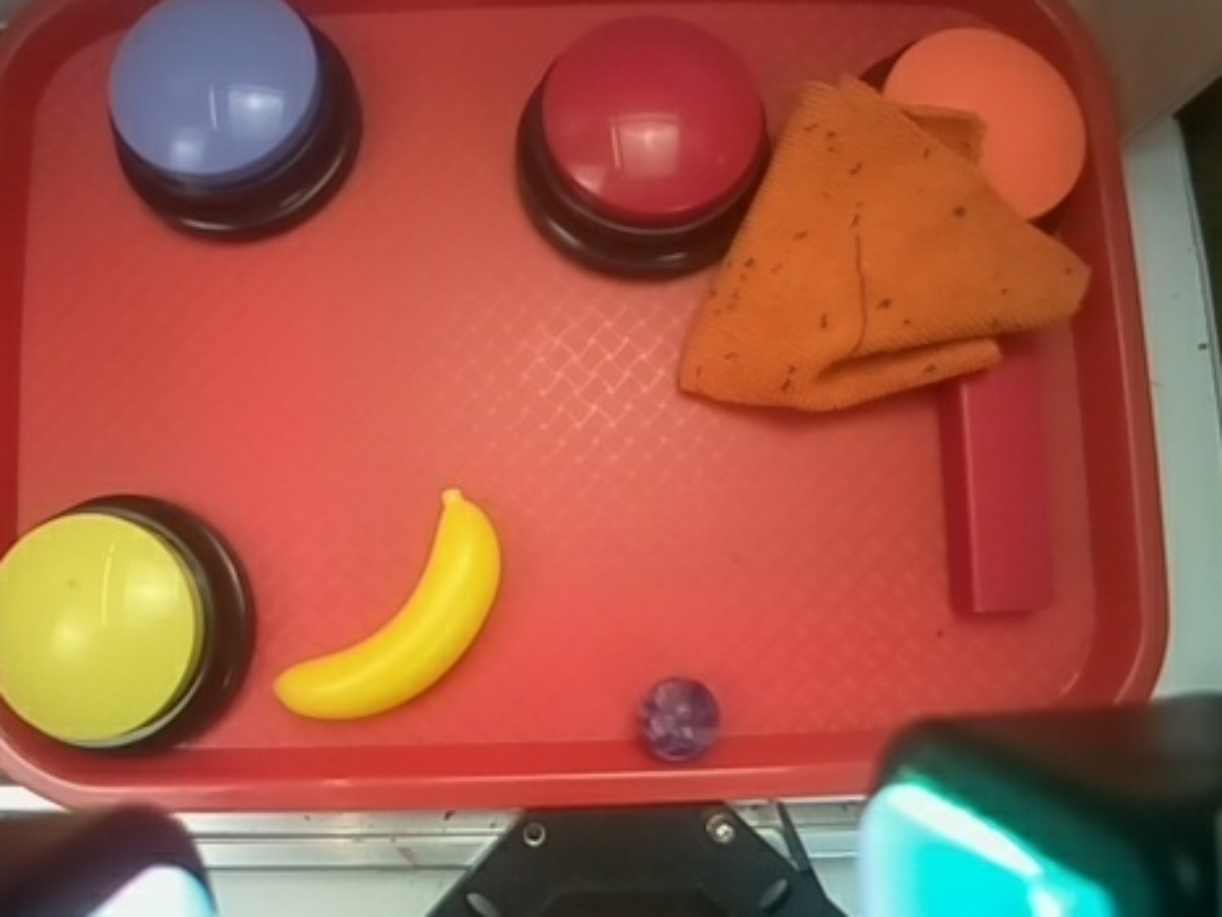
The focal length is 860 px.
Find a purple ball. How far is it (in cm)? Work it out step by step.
Pixel: (681, 709)
Endpoints: (680, 678), (680, 761)
Span in the image = 761 - 678 = 83 px
Actual span ≈ 2.6 cm
Depth = focal length · actual span / span in the image = 860 · 2.6 / 83 = 26.9 cm
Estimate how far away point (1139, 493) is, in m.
0.28
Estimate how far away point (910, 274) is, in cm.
25.7
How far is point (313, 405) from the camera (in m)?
0.30
